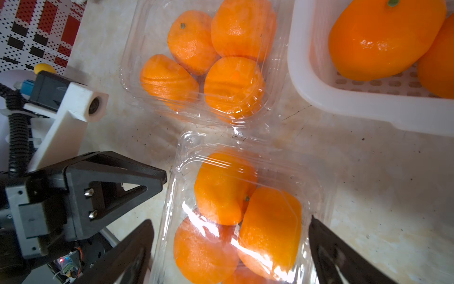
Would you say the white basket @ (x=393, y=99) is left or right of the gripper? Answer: right
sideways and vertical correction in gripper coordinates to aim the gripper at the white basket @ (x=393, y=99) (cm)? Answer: right: 9.0 centimetres, then up: 6.8 centimetres
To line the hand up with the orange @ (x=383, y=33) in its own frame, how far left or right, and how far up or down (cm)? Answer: right: 12.6 centimetres, then up: 10.3 centimetres
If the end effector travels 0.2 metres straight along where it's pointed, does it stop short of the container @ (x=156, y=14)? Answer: yes
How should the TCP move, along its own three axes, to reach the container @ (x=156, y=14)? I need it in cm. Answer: left: 14.3 centimetres, then up: 15.4 centimetres, then forward: 31.5 centimetres
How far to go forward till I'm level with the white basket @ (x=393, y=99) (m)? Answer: 0.025 metres
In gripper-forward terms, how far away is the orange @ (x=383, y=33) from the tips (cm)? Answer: 9.1 centimetres
